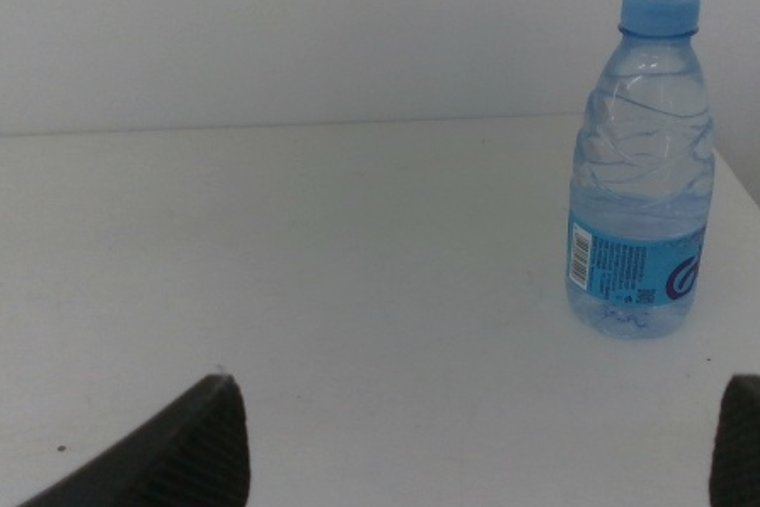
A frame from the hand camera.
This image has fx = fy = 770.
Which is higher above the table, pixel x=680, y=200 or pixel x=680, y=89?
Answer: pixel x=680, y=89
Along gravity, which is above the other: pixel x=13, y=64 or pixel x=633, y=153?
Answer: pixel x=633, y=153
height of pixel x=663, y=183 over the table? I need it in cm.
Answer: 9.3 cm
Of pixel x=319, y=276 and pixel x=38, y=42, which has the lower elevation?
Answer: pixel x=319, y=276
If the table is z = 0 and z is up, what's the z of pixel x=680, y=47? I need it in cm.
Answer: 15.1 cm
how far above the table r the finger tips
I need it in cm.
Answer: 16.4 cm
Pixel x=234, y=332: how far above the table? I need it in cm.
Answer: 0.0 cm
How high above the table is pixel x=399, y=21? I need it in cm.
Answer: 8.9 cm
